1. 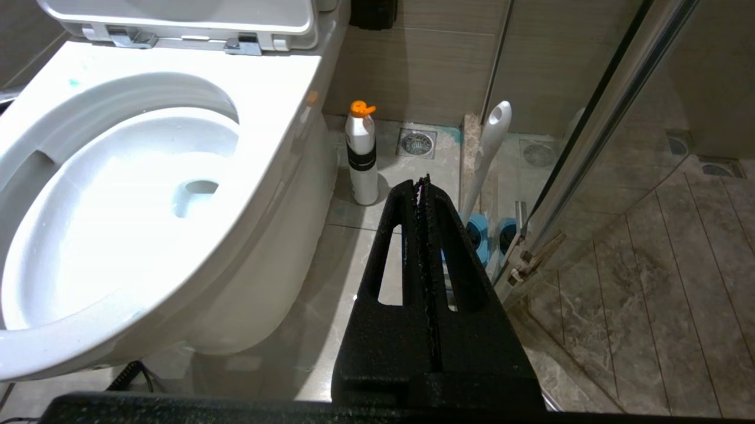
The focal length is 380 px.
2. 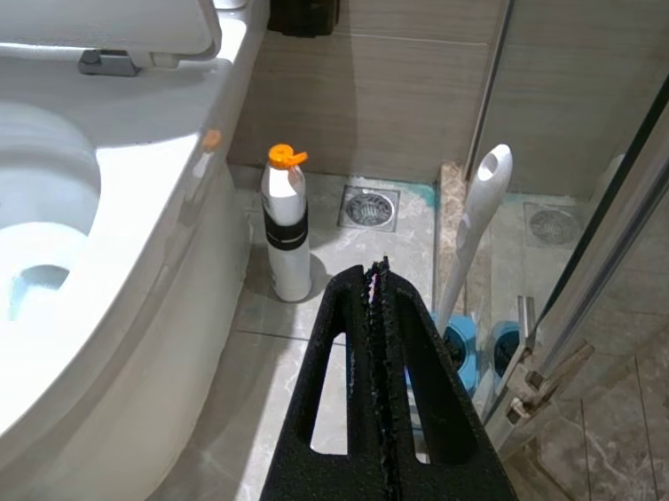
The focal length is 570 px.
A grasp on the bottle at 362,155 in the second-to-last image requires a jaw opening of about 5.7 centimetres.
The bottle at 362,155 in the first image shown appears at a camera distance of 73.6 centimetres.
